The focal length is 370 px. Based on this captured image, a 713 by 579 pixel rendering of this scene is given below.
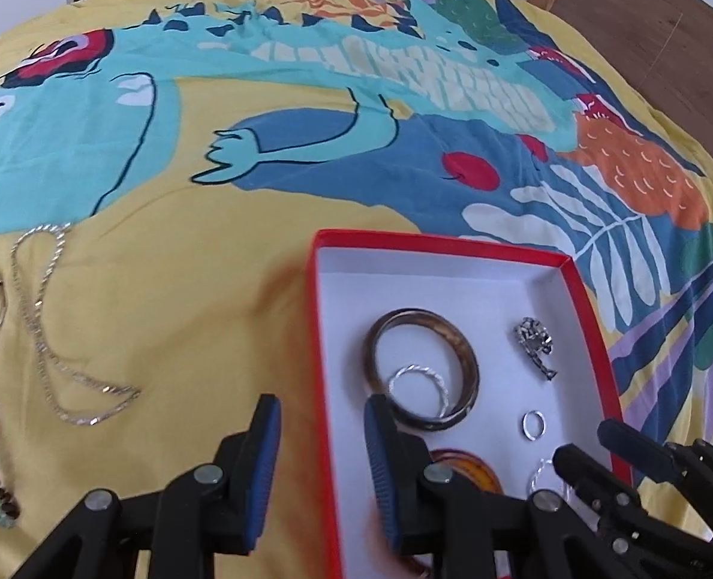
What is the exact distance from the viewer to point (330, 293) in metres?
0.226

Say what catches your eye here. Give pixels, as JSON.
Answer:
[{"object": "silver chain", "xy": [37, 332]}]

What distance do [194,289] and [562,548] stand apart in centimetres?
21.4

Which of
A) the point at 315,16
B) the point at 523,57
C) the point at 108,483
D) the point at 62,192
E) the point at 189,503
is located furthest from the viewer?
the point at 523,57

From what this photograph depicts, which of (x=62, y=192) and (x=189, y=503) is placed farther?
(x=62, y=192)

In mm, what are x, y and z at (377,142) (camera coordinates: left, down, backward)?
(-21, -135, -320)

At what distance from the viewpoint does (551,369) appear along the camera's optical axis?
9.35 inches

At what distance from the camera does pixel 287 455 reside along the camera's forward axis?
0.569ft

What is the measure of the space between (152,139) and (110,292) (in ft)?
0.514

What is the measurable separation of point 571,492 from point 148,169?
15.61 inches

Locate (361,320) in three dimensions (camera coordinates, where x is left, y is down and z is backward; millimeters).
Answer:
(-3, 19, -222)

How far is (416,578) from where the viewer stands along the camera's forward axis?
15.1 cm

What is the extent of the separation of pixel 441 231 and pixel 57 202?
0.994 ft

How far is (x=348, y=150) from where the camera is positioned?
0.302 m

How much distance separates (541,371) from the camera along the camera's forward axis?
0.240 m

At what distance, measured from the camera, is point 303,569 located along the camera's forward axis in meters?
0.144

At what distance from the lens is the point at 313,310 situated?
0.616 feet

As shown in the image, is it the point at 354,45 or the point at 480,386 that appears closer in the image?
the point at 480,386
